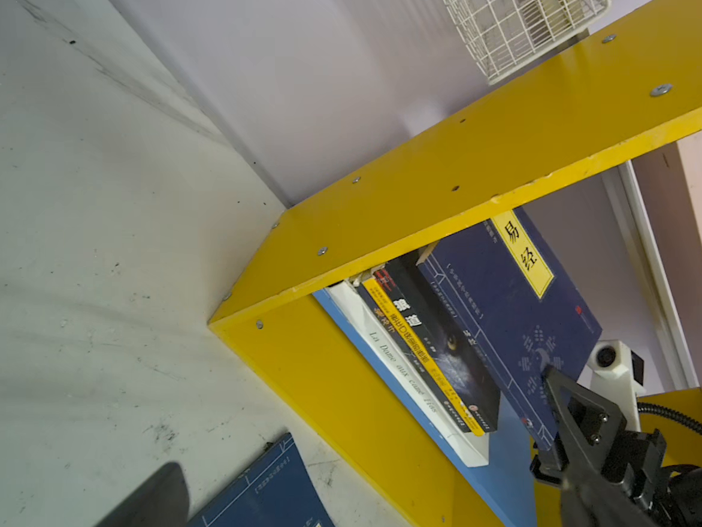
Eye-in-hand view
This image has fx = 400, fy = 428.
Please report the distance between the lens and the spot at [138, 221]. Reply in plain English.
Answer: Maybe 393 millimeters.
Please identify which of the spot at [136, 231] and the spot at [332, 429] is nearest the camera. Reply in plain English.
Answer: The spot at [136, 231] is closer.
which one is more distant the spot at [216, 410] or the spot at [343, 107]
Reply in plain English.
Answer: I think the spot at [343, 107].
Depth to the spot at [5, 265], please. Reply in plain English.
Answer: It's about 304 millimeters away.
